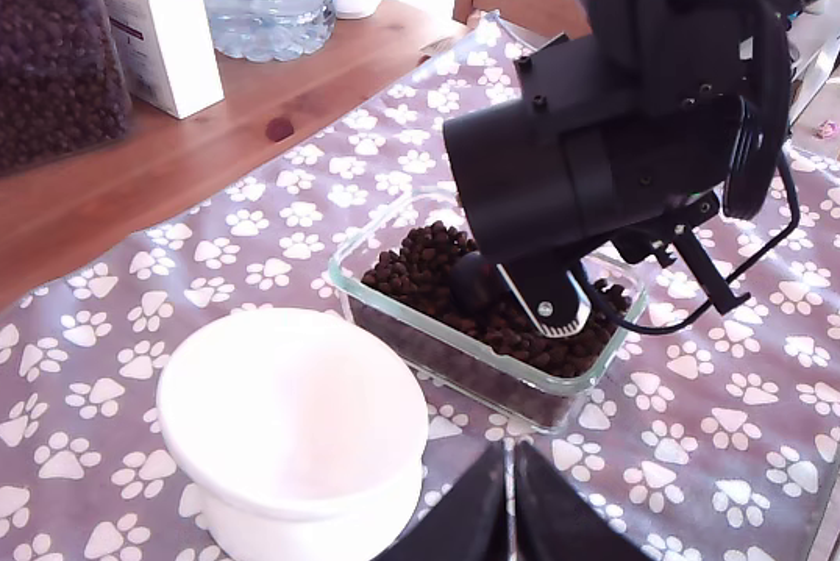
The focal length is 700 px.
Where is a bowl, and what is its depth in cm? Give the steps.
Position in the image: (295, 422)
Endpoints: (198, 487), (414, 381)
Size in the image = √((414 − 198)² + (487 − 381)²) = 241 px
True size ≈ 12.2 cm
Distance from the camera = focal length × true size ÷ size in the image = 700 × 12.2 ÷ 241 = 35.4 cm
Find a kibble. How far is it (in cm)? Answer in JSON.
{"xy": [49, 83], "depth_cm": 56.1}
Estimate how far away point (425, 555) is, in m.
0.090
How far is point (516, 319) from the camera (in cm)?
43.9
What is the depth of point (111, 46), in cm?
58.2
